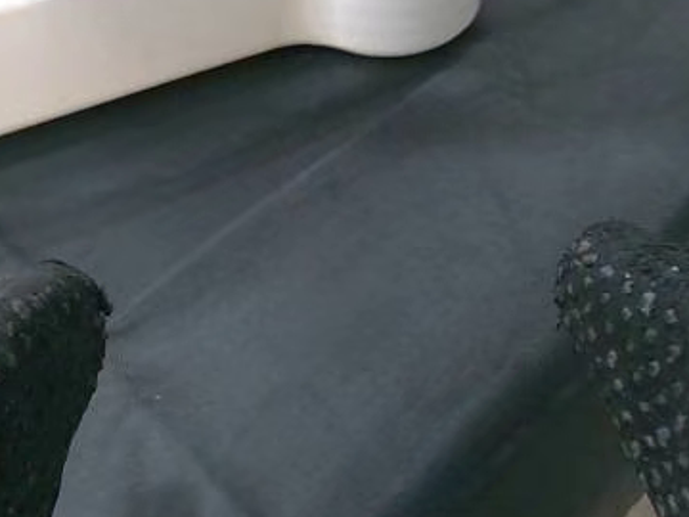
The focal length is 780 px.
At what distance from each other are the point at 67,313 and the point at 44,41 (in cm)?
12.1

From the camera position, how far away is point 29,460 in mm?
75

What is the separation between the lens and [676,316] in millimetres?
81

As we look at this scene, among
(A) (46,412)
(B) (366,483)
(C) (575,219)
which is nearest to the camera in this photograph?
(A) (46,412)

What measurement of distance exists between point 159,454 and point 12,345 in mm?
89

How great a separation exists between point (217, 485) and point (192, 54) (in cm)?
11.7

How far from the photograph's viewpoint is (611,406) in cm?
9.5

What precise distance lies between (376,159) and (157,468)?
94 mm

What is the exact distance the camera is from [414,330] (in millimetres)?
173

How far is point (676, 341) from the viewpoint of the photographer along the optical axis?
8.0 cm

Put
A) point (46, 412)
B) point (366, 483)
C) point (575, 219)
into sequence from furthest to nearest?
point (575, 219), point (366, 483), point (46, 412)

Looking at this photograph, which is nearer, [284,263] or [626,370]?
[626,370]

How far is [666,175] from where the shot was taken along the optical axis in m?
0.198

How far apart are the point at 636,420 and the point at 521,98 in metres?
0.141

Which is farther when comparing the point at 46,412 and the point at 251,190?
the point at 251,190

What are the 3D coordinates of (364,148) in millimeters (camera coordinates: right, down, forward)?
(5, -29, 205)

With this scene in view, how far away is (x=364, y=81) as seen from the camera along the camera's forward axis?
0.220 m

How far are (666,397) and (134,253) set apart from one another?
0.432 feet

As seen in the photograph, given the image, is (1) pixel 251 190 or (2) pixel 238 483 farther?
(1) pixel 251 190

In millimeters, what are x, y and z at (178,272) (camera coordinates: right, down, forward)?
(-39, 3, 181)

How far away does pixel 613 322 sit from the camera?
9.3cm

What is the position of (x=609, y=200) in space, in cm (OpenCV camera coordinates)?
(6.4, -1.4, 19.3)

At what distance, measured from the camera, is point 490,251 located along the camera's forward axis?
18.5cm
